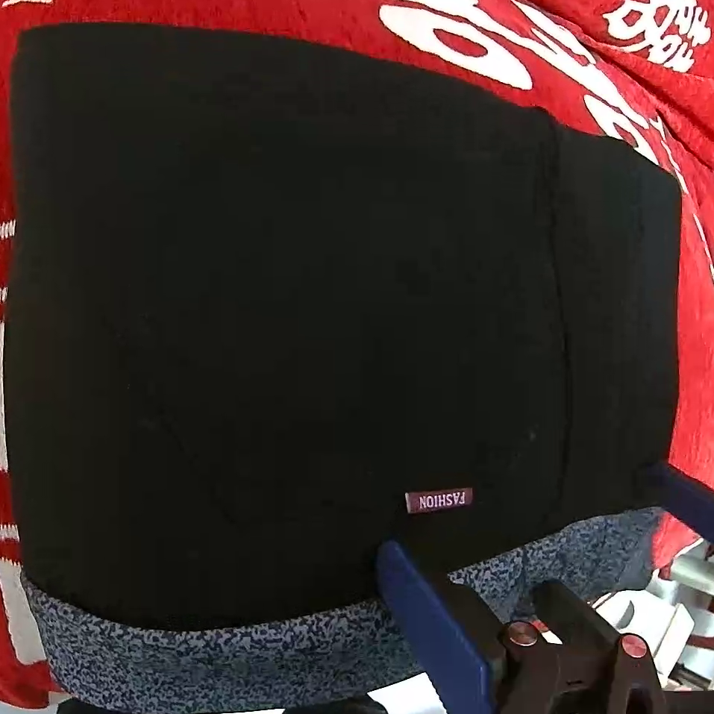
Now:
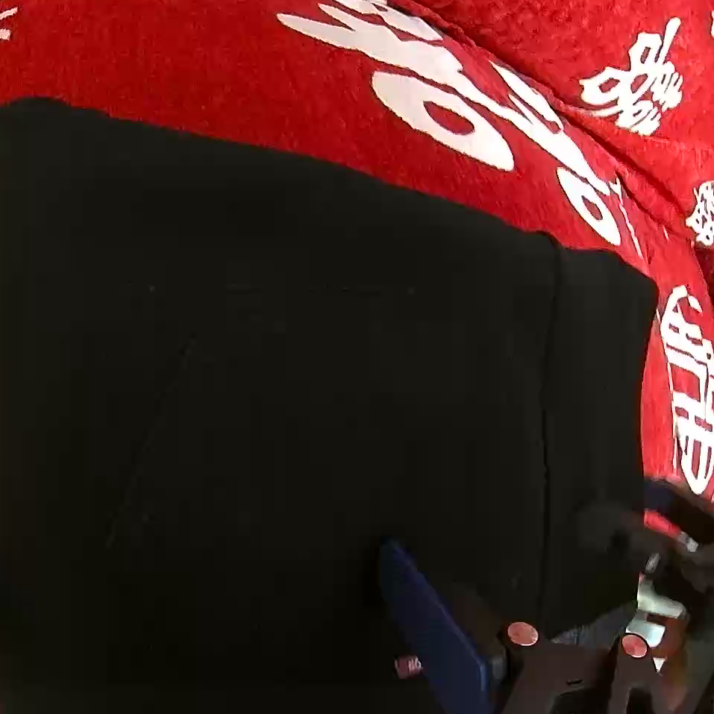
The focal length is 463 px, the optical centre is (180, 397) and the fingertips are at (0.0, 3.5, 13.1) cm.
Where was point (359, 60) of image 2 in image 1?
out of view
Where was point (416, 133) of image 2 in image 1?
[423, 53]
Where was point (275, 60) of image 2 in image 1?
[288, 1]
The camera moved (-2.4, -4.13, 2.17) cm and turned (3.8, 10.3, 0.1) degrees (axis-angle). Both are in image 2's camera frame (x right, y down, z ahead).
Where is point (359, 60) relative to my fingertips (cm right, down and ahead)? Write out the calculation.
Match in image 1: out of view, so can't triangulate
Depth ≈ 20.2 cm
Right of the camera ≈ 10.5 cm
Down from the camera ≈ -19.8 cm
Offset = (right, down, depth) − fingertips = (10.5, -19.8, 20.2) − (0.0, 3.5, 13.1) = (10.5, -23.3, 7.1) cm
Would closing now pinch that exact spot? no
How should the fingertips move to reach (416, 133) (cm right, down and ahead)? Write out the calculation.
Match in image 1: (423, 53)
Lens distortion: too large to triangulate
Depth ≈ 19.7 cm
Right of the camera ≈ 12.9 cm
Down from the camera ≈ -14.4 cm
Offset = (right, down, depth) − fingertips = (12.9, -14.4, 19.7) − (0.0, 3.5, 13.1) = (12.9, -17.9, 6.6) cm
Would closing now pinch that exact spot? no
